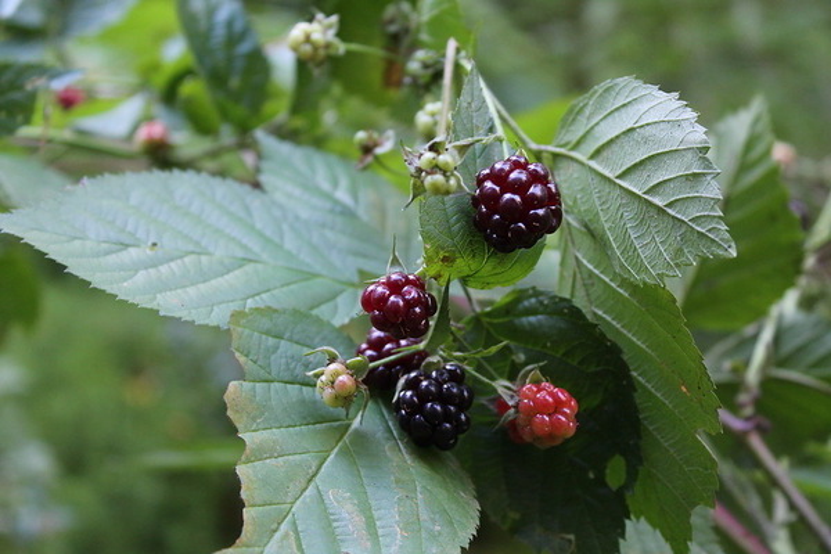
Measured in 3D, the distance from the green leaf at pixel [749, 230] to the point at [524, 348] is 84 mm.
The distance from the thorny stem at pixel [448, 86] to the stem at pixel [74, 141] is 121 mm.
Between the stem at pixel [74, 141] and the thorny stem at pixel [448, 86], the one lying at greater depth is the stem.
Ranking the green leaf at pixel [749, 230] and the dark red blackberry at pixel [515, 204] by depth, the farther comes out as the green leaf.
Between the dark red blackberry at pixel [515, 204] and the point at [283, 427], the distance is 48 mm.
